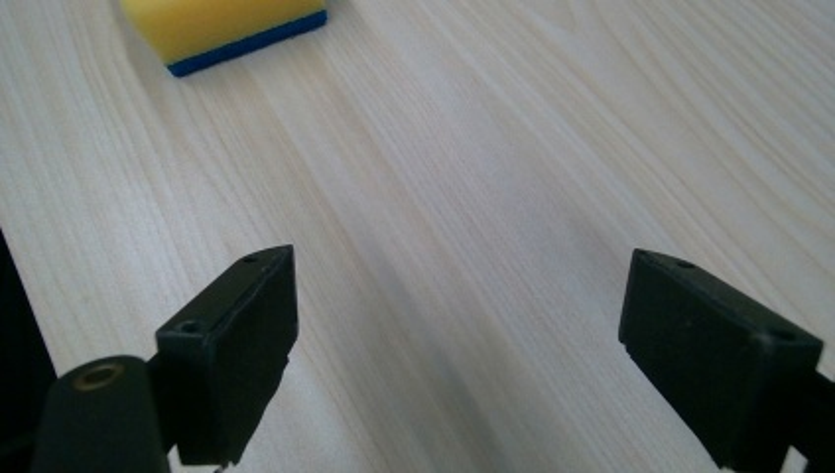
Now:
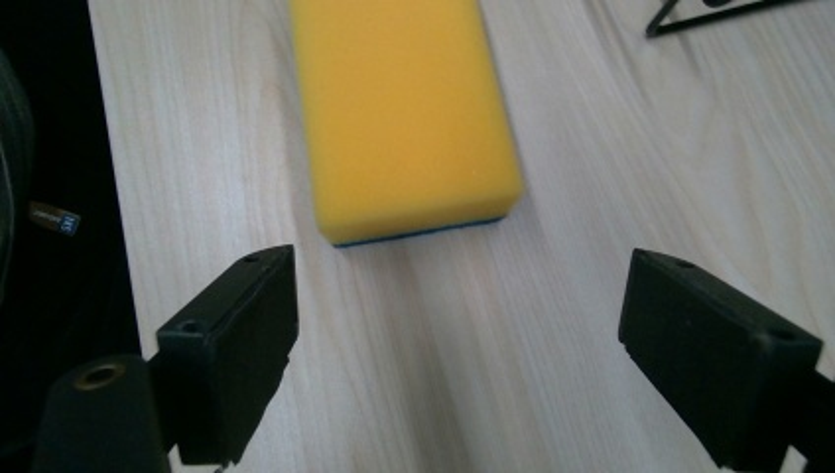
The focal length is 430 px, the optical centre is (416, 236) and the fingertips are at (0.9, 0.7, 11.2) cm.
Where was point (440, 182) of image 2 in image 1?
out of view
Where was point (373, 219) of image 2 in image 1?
[192, 18]
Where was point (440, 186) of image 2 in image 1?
out of view
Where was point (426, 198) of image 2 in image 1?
out of view
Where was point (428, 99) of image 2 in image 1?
out of view
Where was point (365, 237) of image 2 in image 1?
[196, 52]
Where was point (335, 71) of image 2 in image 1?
out of view
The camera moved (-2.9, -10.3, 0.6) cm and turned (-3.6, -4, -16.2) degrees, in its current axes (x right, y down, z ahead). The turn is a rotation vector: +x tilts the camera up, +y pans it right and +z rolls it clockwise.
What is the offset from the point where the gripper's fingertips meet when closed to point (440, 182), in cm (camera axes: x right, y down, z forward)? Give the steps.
In image 1: out of view, so can't triangulate
Depth by eye ≈ 14.3 cm
Right of the camera = (x - centre x) × depth / focal length = (440 - 416) × 14.3 / 430 = 0.8 cm
Down from the camera = (y - centre y) × depth / focal length = (182 - 236) × 14.3 / 430 = -1.8 cm
Offset = (right, down, depth) - fingertips = (0.8, -1.8, 14.3) - (0.9, 0.7, 11.2) = (-0.1, -2.5, 3.1) cm
Between the fingers? no
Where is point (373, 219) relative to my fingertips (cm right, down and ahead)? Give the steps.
In image 1: (192, 18)
Lens distortion: small
Without the rotation = (192, 18) rotated by (3.6, 4, 16.2) degrees = (294, -61)
Shift in y = -61 - 219 = -280 px
Pixels from centre = -61 - 236 = -297 px
Depth = (focal length × move down - pixels from centre × move ahead) / shift = (430 × (-10.3) - (-297) × 0.6) / (-280) = (-4429 - (-178.2)) / (-280) = -4250.8 / (-280) = 15.2 cm
Right of the camera = (x - centre x) × depth / focal length = (373 - 416) × 15.2 / 430 = -1.5 cm
Down from the camera = (y - centre y) × depth / focal length = (219 - 236) × 15.2 / 430 = -0.6 cm
Offset = (right, down, depth) - fingertips = (-1.5, -0.6, 15.2) - (0.9, 0.7, 11.2) = (-2.4, -1.3, 4.0) cm
Between the fingers? no
